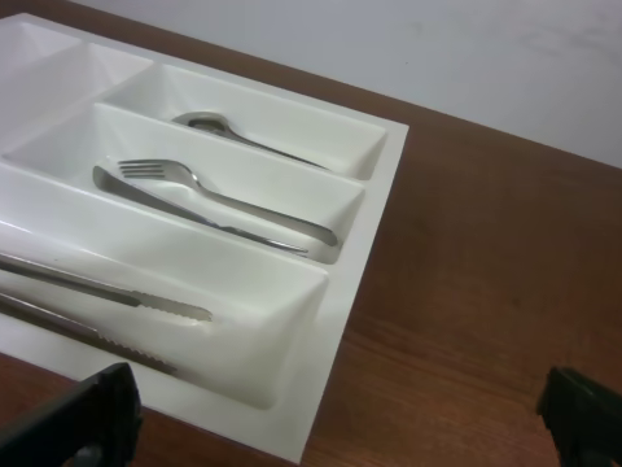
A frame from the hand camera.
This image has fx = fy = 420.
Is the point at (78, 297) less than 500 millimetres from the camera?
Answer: yep
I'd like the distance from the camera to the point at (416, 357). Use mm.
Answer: 279 millimetres
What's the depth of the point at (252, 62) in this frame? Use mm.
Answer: 605 millimetres
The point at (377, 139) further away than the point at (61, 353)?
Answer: yep
